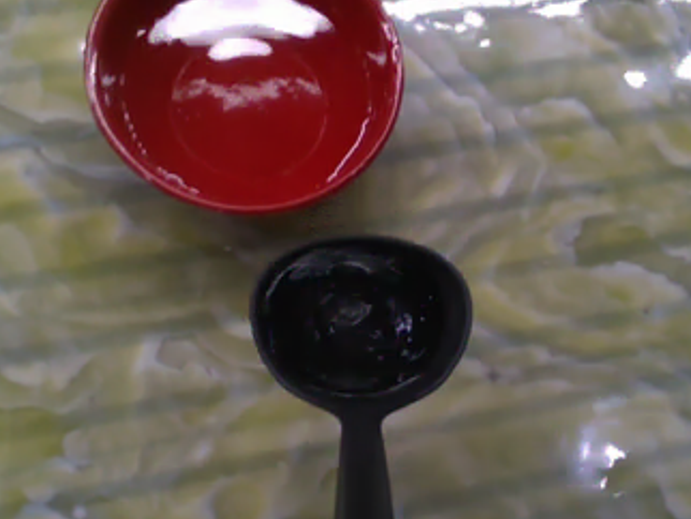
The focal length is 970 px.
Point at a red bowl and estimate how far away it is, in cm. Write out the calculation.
Position in the image: (241, 76)
Edges: (91, 99), (400, 99)
Apparent size = 400 - 91 = 309 px
Real size ≈ 15.7 cm
Distance from the camera = focal length · real size / apparent size = 970 · 15.7 / 309 = 49.3 cm
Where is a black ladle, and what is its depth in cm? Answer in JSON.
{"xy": [361, 312], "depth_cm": 30.0}
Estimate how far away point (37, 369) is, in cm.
50.6
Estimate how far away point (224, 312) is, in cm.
52.5
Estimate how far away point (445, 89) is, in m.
0.568
